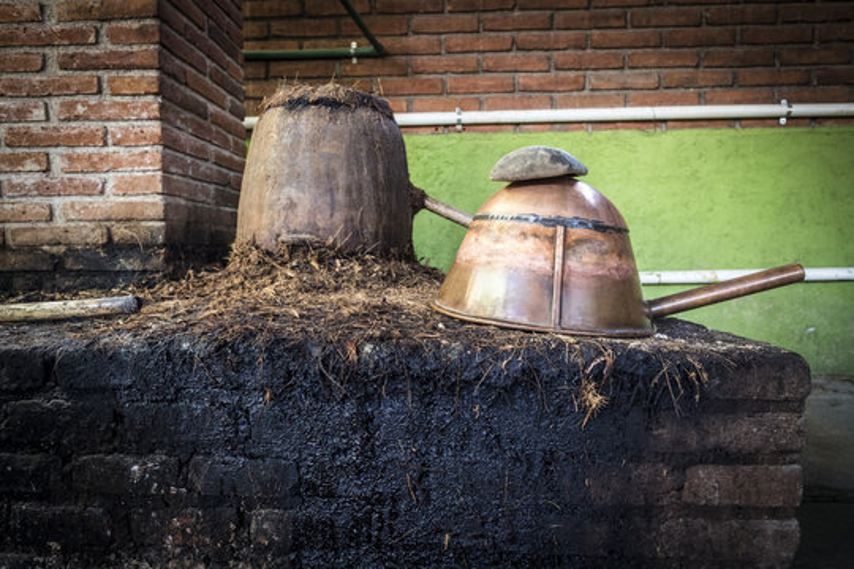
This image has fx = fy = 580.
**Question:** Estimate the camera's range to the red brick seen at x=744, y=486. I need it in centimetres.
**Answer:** Roughly 119.5 centimetres.

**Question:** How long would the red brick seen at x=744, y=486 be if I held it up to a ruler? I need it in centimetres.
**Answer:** Roughly 23.7 centimetres.

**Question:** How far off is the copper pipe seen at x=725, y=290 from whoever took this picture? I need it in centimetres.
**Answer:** Roughly 134.4 centimetres.

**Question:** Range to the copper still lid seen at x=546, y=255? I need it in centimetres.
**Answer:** Roughly 125.3 centimetres.

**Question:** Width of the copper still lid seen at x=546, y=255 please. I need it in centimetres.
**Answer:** Roughly 46.0 centimetres.

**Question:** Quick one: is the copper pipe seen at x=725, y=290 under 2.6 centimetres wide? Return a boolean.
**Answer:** False

